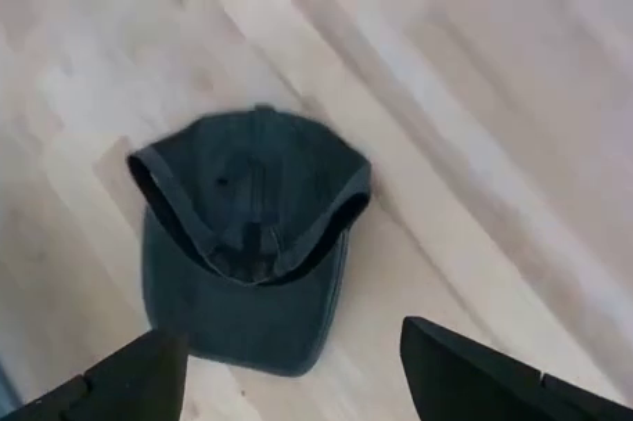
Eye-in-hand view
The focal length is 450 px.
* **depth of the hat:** 36.6 cm
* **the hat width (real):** 16.0 cm
